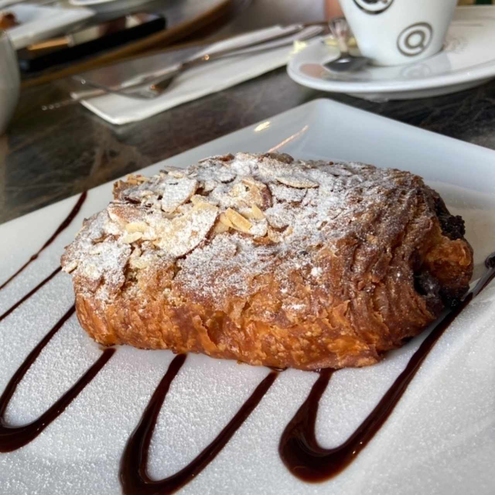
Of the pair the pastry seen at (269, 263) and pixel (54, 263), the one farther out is pixel (54, 263).
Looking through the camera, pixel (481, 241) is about 32.6 cm away.
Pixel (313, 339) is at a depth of 30.5 cm.
